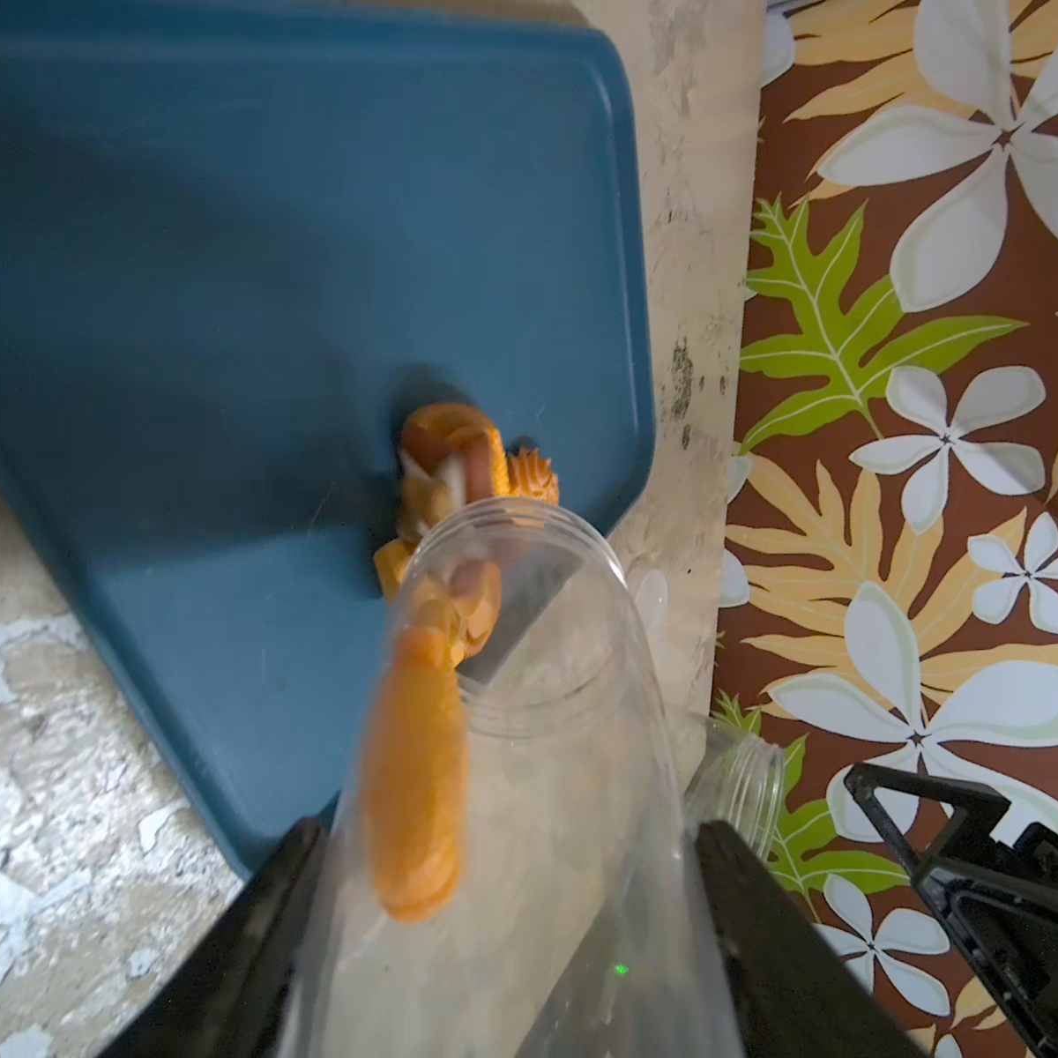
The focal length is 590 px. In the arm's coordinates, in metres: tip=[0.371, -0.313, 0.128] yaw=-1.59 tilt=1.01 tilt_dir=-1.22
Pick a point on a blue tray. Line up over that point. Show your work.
Blue tray: pixel (129, 274)
Where the gripper would land: (170, 691)
Gap right in the picture ~ -0.002 m
Gap up in the picture ~ 0.097 m
Picture right, in the arm's axes = (cos(yaw), sin(yaw)) = (cos(-1.59), sin(-1.59)) = (-0.019, -1.000)
Picture up, in the arm's axes = (-sin(yaw), cos(yaw)) = (1.000, -0.019)
Move = gap right * picture right + gap up * picture up = -0.002 * (-0.019, -1.000) + 0.097 * (1.000, -0.019) = (0.097, 0.000) m
Target = tip + move = (0.371, -0.313) + (0.097, 0.000) = (0.468, -0.313) m
Length of the move = sqrt(0.097**2 + 0.000**2) = 0.097 m
Already lined up (within 0.02 m)? 0.097 >= 0.02, so no
